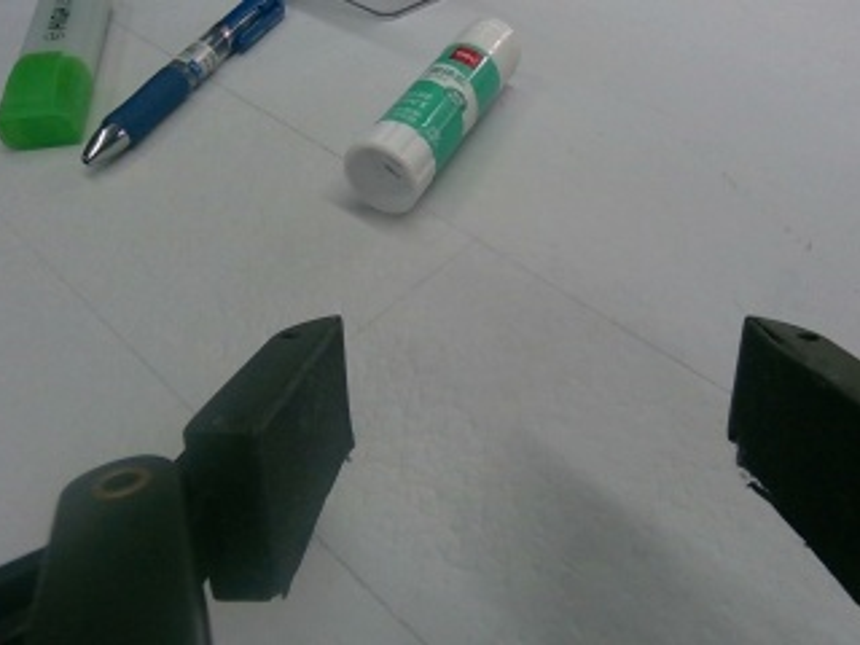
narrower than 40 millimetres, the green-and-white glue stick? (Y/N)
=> Y
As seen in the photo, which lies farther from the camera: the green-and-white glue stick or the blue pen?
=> The blue pen
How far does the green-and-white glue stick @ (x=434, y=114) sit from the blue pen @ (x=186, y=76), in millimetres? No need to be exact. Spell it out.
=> One hundred eight millimetres
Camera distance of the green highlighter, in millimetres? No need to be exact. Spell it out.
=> Two hundred seven millimetres
